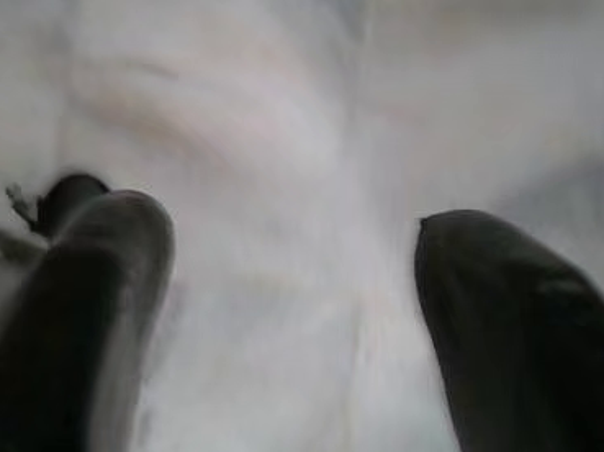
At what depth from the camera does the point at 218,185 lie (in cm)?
64.4

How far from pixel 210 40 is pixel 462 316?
1.907 feet

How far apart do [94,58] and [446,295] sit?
579 millimetres

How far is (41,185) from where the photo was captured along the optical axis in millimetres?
605

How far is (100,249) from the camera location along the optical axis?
0.245 feet

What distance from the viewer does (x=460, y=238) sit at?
0.09 meters

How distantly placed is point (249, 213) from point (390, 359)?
212 millimetres

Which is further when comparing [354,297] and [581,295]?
[354,297]

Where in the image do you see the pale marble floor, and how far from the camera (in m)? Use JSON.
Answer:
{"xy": [247, 15], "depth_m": 0.628}

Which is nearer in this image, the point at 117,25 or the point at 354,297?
the point at 117,25

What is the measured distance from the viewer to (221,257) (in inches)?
25.79

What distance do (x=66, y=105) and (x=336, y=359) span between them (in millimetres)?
368

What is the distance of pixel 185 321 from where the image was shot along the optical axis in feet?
2.15

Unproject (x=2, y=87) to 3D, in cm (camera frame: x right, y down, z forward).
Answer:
(-27.8, -12.9, 58.6)

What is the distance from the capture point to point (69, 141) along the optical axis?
0.61 metres

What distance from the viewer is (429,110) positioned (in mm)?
680

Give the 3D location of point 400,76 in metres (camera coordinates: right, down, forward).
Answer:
(0.097, -0.150, 0.669)

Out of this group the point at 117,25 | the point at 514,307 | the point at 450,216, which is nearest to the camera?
the point at 514,307
